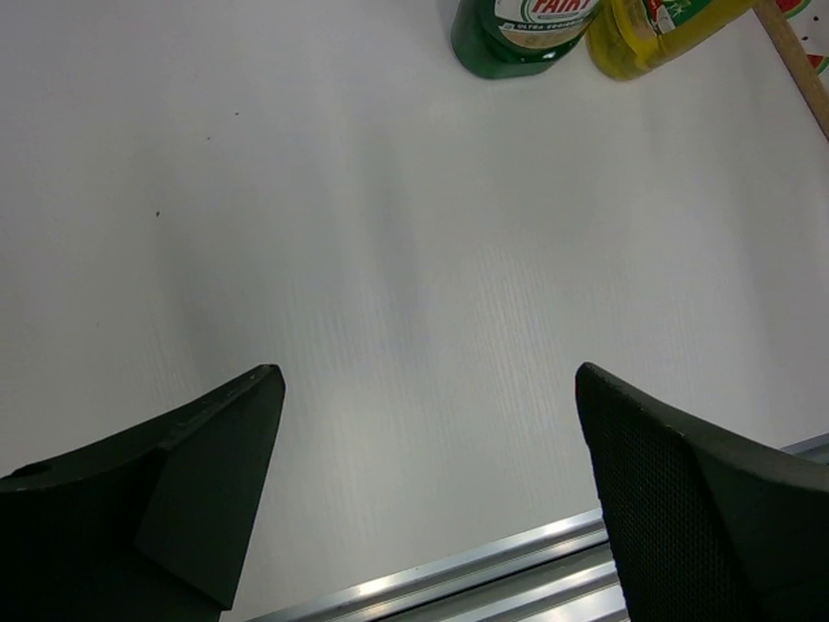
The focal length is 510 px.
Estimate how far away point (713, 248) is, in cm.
39.0
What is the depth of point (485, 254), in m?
0.350
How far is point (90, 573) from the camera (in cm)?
7.1
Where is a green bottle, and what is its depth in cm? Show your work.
Location: (501, 38)
Edge pixels: (452, 39), (579, 39)
Size in the image = 579 - 452 = 127 px
Actual size ≈ 8.1 cm
Depth = focal length * actual size / size in the image = 510 * 8.1 / 127 = 32.5 cm
